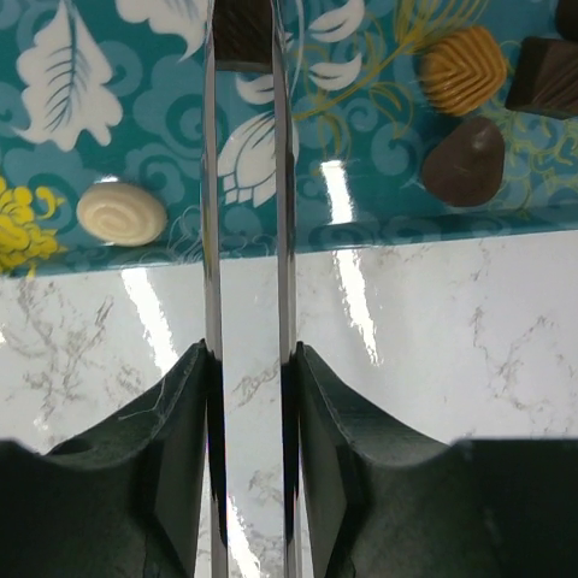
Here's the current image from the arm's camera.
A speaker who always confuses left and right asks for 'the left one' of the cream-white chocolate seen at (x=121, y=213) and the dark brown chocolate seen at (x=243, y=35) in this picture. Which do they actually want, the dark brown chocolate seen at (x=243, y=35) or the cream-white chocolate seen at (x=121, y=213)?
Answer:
The dark brown chocolate.
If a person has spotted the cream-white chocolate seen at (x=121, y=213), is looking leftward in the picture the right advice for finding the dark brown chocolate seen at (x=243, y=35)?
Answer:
No.
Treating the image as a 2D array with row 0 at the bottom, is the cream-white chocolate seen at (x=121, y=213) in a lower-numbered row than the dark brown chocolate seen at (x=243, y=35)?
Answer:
Yes.
